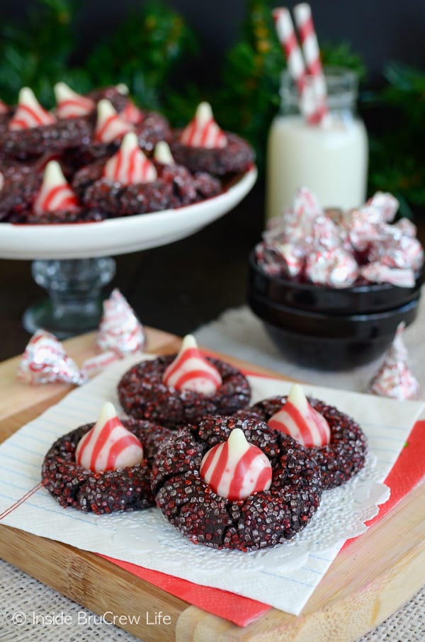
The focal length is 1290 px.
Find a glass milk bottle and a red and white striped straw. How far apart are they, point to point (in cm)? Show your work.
Glass milk bottle: at (318, 149), depth ≈ 75.3 cm
Red and white striped straw: at (297, 59), depth ≈ 73.4 cm
Gap in the image plane ≈ 5.0 cm
Depth gap = 75.3 - 73.4 = 1.9 cm
Distance = √(gap in the image plane² + depth gap²) = √(5.0² + 1.9²) = 5.3 cm
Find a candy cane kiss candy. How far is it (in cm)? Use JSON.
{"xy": [236, 468], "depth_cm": 45.6}
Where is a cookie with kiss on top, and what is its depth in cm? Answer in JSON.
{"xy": [235, 484], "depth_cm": 45.7}
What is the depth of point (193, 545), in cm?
45.6
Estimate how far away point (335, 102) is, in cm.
75.2
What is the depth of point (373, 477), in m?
0.492
